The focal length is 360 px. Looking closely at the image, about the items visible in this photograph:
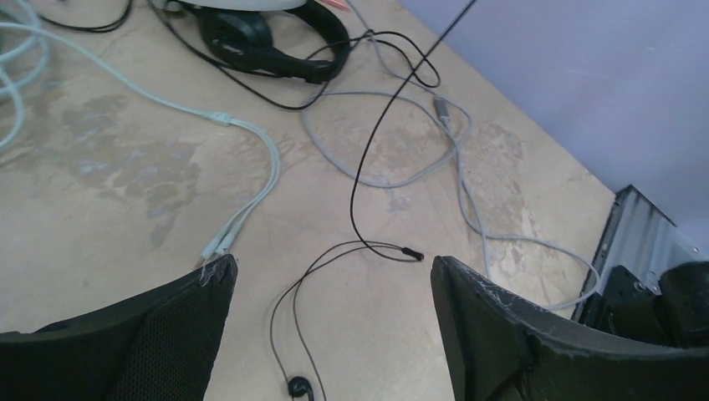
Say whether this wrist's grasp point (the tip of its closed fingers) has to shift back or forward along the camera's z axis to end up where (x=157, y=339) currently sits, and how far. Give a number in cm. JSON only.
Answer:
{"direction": "back", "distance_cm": 6.0}

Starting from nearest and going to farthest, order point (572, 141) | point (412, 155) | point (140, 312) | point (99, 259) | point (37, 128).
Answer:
point (140, 312) → point (99, 259) → point (37, 128) → point (412, 155) → point (572, 141)

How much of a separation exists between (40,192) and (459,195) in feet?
1.403

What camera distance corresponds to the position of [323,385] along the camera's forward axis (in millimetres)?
299

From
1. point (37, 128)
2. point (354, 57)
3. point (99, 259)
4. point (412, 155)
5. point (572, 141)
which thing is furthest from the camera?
point (572, 141)

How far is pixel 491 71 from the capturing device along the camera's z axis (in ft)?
2.174

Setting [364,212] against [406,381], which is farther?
[364,212]

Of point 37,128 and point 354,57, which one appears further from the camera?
point 354,57

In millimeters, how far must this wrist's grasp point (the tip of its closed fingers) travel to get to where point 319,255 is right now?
212

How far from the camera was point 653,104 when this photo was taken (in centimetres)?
53.9

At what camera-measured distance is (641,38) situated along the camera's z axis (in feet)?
1.665

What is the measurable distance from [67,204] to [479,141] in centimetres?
49.8

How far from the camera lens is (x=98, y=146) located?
328 mm

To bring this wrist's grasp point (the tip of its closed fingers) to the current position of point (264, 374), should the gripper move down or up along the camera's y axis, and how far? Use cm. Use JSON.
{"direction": "down", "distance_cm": 11.2}

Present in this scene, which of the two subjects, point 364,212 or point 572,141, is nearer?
point 364,212

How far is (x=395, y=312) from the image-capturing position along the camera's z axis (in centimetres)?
35.5

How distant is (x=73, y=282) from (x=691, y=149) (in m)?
0.783

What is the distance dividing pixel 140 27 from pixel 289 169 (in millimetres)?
246

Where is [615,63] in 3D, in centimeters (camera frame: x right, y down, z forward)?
(39.0, -21.4, 54.2)

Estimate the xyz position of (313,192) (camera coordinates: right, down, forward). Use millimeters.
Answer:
(-50, -12, 389)

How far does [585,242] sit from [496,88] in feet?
0.979

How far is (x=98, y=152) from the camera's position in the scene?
32.6cm

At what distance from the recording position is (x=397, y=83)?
53.7 cm

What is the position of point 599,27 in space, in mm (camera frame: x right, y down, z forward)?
(358, -264, 531)

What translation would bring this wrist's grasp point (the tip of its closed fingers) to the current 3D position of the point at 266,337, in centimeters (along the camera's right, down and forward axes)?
(-7.1, 8.7, 15.3)

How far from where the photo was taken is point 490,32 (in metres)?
0.628

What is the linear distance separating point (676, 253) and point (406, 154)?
1.574 feet
